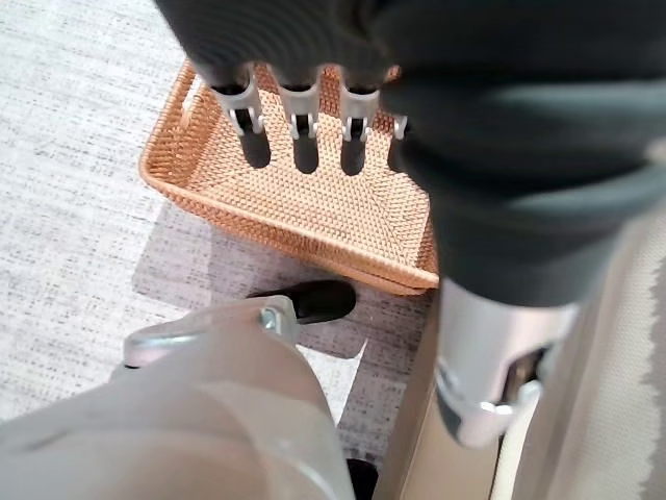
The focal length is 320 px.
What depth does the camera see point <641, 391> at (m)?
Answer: 0.27 meters.
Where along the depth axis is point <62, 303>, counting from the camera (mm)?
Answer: 591 millimeters.
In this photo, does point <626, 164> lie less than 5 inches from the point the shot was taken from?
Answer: Yes.
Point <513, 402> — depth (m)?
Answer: 0.11 meters.
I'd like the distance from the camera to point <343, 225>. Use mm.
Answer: 542 millimeters.
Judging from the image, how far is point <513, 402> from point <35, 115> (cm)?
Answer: 94 centimeters.
